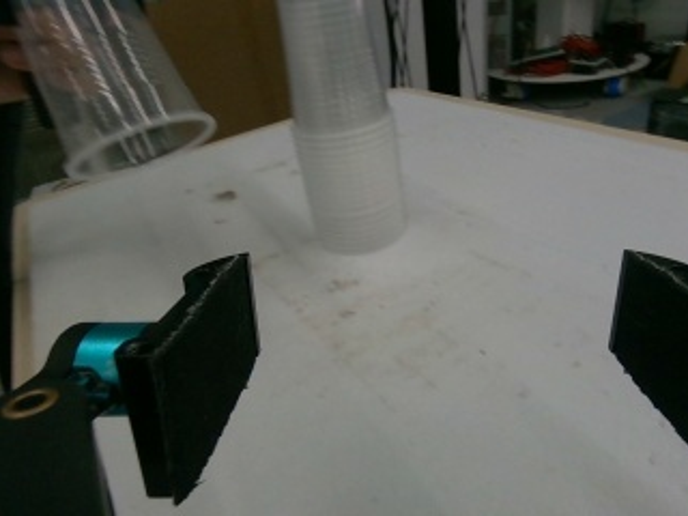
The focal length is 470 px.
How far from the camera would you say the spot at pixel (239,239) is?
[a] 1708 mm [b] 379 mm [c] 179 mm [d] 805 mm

b

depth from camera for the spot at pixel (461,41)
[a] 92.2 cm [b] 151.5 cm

b

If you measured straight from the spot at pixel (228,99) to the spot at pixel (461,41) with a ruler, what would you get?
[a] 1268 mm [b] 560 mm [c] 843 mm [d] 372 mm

c

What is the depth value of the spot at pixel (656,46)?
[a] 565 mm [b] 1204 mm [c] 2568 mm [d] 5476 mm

c

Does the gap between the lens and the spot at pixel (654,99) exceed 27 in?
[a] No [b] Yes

b

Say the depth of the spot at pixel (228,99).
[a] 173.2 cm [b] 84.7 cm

a

